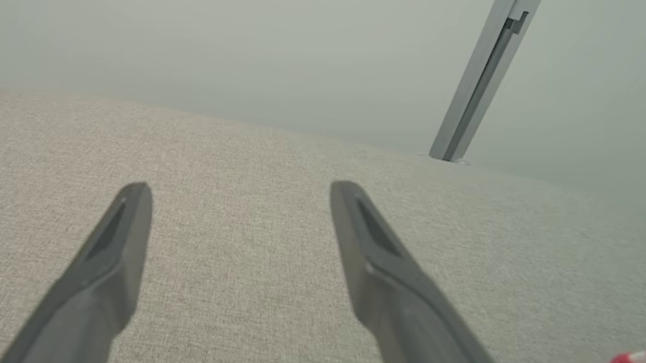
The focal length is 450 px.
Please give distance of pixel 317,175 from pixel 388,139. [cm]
42.8
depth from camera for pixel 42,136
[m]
0.358
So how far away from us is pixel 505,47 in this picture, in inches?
29.4
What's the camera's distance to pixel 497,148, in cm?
84.8
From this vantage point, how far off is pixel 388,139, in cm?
81.0
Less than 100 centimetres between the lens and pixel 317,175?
Yes.
